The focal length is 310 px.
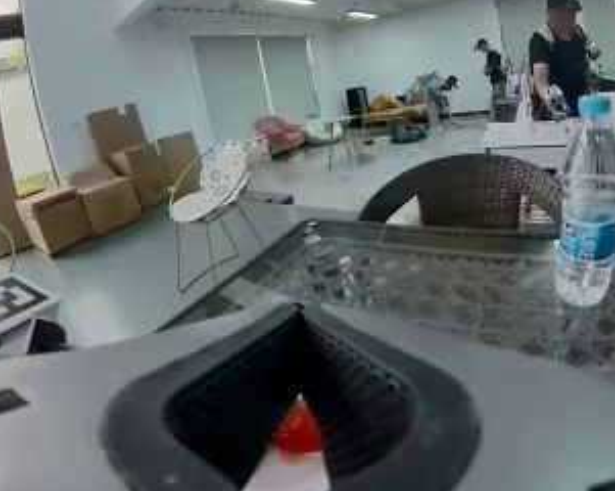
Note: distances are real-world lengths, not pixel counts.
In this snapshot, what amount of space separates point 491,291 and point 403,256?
0.471 feet

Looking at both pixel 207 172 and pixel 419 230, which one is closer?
pixel 419 230

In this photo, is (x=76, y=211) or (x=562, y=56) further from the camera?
(x=76, y=211)

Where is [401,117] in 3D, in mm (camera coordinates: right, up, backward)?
(1658, 2137, -4876)

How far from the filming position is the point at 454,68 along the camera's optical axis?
466.4 cm

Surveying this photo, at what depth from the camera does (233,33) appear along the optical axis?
4046 mm

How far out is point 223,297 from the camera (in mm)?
479

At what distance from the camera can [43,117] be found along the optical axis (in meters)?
2.584

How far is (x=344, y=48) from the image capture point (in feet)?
17.697

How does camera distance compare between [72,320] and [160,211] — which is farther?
[160,211]

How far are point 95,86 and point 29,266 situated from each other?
7.112 feet

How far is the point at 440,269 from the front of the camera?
428 millimetres

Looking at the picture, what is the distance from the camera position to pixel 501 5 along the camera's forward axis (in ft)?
12.153

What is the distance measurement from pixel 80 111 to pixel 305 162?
3135 mm

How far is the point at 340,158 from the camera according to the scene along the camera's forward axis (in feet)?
14.350

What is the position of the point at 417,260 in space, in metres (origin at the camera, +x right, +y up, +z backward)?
(0.163, -0.027, -0.459)

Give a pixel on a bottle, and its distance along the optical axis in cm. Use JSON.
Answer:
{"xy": [589, 199], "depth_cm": 22.4}

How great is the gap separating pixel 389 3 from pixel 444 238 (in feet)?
18.817
